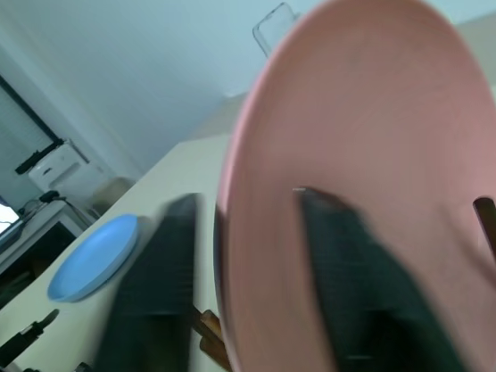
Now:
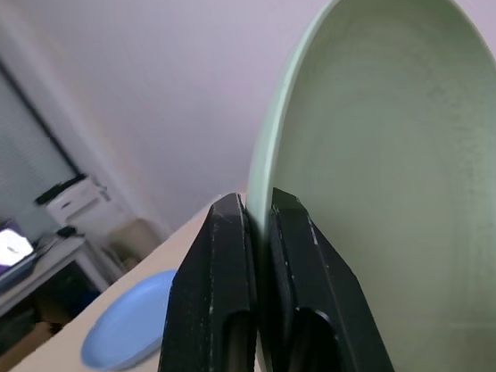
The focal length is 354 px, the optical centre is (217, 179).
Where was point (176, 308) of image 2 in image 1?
on the gripper
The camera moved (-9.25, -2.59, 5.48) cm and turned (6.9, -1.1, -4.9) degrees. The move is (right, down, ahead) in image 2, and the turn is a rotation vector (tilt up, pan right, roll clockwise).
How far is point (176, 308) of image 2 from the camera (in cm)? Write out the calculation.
In image 1: it moves with the camera, so can't triangulate
Estimated depth ≈ 6.2 cm
